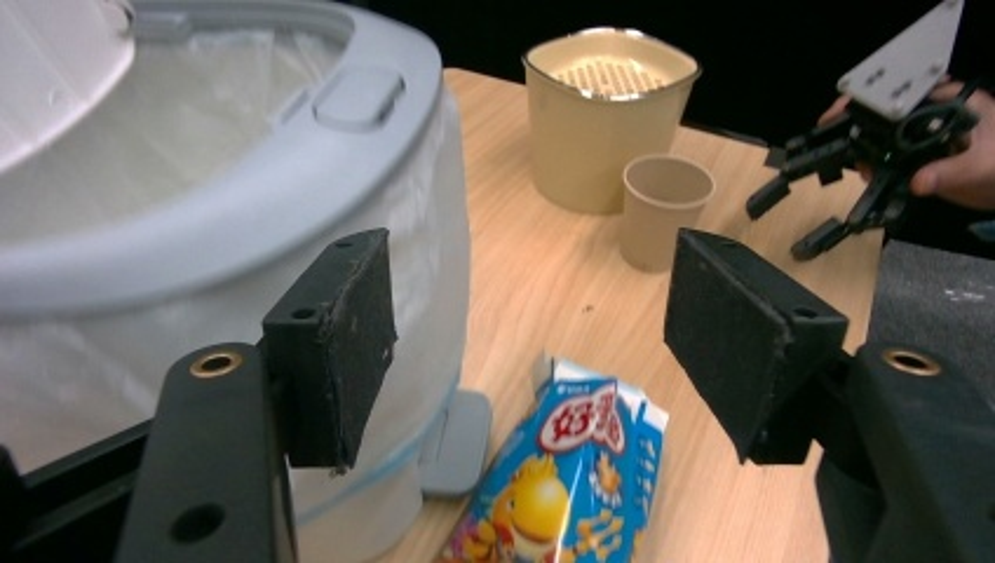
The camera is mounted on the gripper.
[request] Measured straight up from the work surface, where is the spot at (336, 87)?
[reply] Approx. 0.251 metres.
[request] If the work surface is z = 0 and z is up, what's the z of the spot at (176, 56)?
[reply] Approx. 0.228 metres.
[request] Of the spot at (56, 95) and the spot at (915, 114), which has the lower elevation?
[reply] The spot at (915, 114).
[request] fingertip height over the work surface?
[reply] Approx. 0.241 metres.
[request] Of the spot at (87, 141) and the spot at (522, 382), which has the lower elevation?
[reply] The spot at (522, 382).
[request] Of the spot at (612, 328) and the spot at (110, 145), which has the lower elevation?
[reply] The spot at (612, 328).
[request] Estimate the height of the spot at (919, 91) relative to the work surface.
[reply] Approx. 0.164 metres.
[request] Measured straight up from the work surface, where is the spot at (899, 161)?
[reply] Approx. 0.115 metres.
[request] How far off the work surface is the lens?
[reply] Approx. 0.322 metres.
